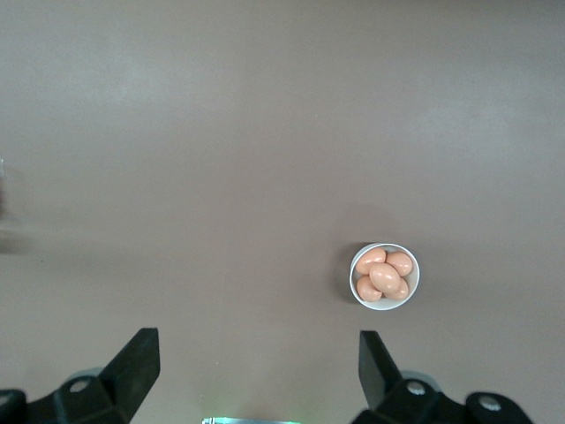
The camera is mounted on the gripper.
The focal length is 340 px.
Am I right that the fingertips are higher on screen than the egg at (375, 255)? No.
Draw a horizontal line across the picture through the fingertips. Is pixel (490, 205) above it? Yes.
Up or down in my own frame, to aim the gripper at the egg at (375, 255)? For pointing at the egg at (375, 255), the required vertical shift in the gripper frame is down.
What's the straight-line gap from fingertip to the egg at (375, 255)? The fingertips are 445 mm from the egg at (375, 255).
